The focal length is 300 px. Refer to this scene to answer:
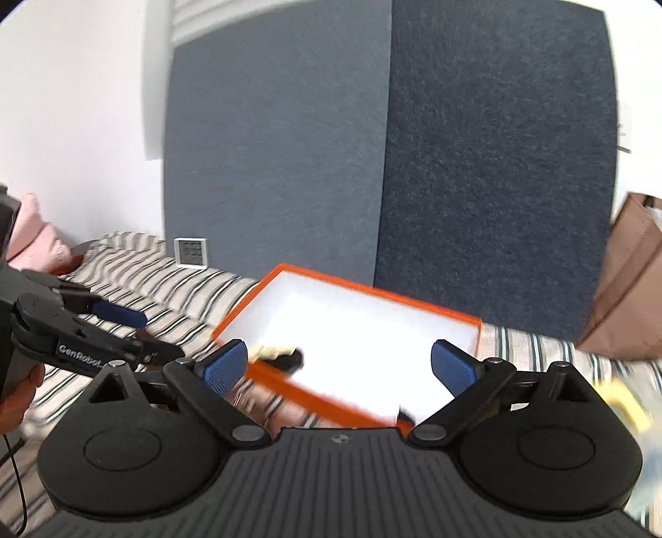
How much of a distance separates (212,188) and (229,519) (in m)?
0.652

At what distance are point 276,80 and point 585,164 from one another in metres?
0.534

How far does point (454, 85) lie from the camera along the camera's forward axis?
0.378 m

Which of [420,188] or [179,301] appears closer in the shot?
[420,188]

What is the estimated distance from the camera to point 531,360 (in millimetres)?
393

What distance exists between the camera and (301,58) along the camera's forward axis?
456 mm

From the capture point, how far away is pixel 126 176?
2.411 ft

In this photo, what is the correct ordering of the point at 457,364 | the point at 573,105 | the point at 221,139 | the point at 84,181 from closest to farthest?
1. the point at 457,364
2. the point at 573,105
3. the point at 221,139
4. the point at 84,181

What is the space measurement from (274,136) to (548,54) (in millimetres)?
487

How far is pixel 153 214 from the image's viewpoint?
75.1cm

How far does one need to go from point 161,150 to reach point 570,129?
2.899 ft

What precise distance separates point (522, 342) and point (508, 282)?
10.1 centimetres

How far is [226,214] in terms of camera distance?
0.596 metres

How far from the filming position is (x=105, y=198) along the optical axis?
78.5 cm

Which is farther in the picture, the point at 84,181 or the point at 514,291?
the point at 84,181

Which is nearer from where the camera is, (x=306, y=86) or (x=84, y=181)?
(x=306, y=86)

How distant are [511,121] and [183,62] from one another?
71.0 cm

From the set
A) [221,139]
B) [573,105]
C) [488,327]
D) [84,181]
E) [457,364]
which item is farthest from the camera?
[84,181]

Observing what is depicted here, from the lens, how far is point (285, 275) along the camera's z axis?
47.4 centimetres

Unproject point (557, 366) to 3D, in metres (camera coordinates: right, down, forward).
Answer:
(0.068, 0.030, 0.075)

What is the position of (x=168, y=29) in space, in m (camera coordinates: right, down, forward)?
(-0.471, -0.662, 0.569)

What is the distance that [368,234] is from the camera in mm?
486

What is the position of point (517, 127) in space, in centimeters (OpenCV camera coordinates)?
(25.6, -20.1, 35.7)
